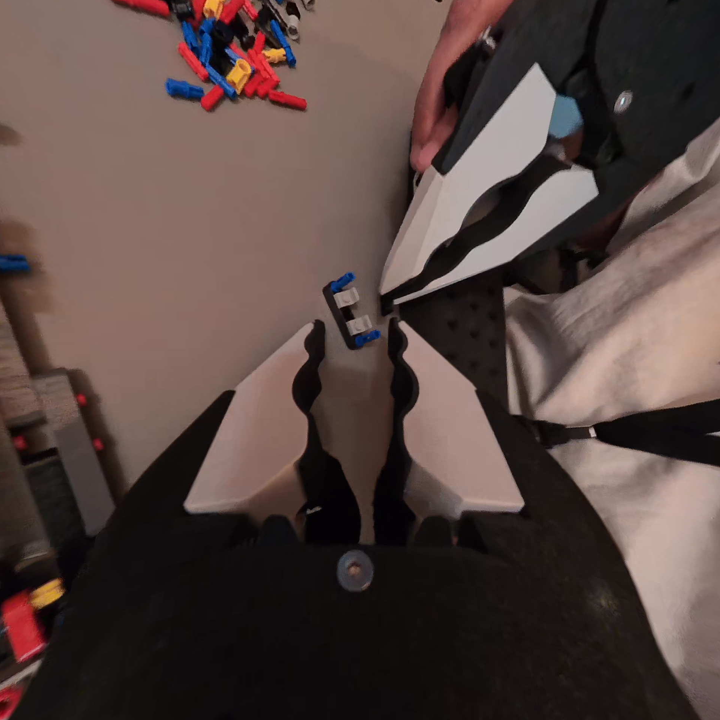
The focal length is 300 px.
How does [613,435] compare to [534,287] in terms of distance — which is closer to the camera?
[613,435]

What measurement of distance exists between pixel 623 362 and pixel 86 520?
0.27 m

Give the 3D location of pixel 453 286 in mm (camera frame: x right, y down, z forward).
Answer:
(64, -51, 207)

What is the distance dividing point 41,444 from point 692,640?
0.30 metres

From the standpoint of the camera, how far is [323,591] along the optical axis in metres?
0.05

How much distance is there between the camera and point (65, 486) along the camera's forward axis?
9.3 centimetres

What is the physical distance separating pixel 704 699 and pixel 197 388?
0.28 metres

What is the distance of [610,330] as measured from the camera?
19.4 centimetres

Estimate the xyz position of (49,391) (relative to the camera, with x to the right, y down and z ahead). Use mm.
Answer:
(-97, 9, 94)

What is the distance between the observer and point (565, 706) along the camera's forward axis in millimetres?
38

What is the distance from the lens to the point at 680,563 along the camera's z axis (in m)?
0.16

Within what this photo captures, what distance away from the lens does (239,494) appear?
2.56 inches

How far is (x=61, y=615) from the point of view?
75mm

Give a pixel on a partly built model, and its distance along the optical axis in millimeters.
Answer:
(58, 448), 93 millimeters

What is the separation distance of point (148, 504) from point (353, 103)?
0.858ft

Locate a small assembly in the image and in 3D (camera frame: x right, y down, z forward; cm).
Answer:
(347,313), at (-0.7, -2.6, 16.9)

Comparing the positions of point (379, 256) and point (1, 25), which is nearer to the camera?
point (1, 25)

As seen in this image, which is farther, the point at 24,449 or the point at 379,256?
the point at 379,256

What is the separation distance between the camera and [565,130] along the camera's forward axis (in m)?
0.13
